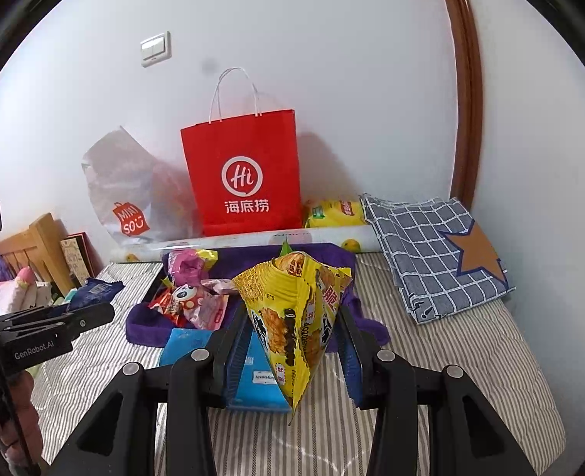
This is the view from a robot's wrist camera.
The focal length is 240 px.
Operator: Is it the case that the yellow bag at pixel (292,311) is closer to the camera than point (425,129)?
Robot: yep
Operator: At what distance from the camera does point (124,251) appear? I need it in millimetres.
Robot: ~469 mm
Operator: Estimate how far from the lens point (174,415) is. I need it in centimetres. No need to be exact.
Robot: ~4 cm
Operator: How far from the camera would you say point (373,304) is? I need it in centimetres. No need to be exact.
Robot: ~35 cm
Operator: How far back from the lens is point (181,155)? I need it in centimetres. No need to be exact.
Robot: ~54 cm
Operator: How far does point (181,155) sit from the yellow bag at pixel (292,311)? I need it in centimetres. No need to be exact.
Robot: ~59 cm
